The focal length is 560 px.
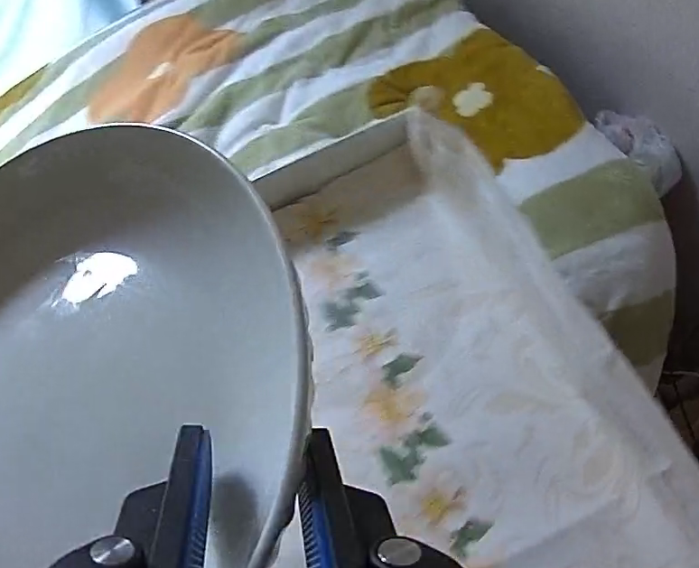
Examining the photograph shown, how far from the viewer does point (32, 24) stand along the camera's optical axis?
113.4 centimetres

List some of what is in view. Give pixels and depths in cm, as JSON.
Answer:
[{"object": "table", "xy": [474, 413], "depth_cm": 27.1}]

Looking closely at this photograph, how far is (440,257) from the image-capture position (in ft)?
1.06

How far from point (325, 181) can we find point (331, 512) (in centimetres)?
29.7

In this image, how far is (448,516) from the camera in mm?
246

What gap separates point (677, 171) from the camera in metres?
0.62

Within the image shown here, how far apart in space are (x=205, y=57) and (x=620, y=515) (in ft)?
2.78

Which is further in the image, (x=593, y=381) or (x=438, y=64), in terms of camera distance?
(x=438, y=64)

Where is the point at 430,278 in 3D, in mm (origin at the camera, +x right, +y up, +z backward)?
(47, 3, -319)

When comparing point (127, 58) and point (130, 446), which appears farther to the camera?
point (127, 58)

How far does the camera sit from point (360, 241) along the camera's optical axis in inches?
13.54

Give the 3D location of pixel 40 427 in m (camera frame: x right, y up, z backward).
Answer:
(-0.085, -0.040, -0.134)

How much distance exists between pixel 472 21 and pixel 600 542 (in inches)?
27.02

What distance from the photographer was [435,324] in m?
0.30

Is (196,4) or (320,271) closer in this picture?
(320,271)

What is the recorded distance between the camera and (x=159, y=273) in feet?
0.45

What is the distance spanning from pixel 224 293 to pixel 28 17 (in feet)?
4.69

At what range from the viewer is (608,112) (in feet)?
2.31
